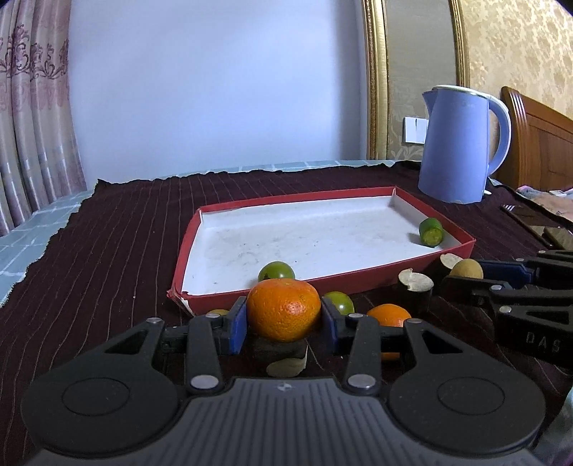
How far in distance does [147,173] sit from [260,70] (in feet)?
1.976

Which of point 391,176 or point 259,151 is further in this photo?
point 259,151

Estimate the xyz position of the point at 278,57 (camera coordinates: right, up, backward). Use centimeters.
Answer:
(-2.1, 63.5, -78.4)

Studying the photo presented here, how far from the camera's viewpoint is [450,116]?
393mm

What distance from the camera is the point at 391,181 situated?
0.563m

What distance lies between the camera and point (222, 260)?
307 mm

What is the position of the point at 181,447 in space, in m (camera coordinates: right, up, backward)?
(-0.020, -0.041, -0.038)

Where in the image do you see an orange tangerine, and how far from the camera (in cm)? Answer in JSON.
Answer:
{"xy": [284, 314], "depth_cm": 12.3}

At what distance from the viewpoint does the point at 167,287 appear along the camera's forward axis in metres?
0.262

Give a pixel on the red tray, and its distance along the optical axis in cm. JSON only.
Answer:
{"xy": [358, 278], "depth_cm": 22.9}

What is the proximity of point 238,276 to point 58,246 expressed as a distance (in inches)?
14.19

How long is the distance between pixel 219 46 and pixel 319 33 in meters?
0.359

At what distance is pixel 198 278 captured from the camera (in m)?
0.273

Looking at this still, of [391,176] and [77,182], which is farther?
[77,182]

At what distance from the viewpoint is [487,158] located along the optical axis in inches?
16.51

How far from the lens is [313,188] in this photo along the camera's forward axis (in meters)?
0.529

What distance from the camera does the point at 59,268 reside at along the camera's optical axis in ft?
0.954

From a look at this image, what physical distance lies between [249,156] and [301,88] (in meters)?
0.316

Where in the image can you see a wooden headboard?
(537, 143)
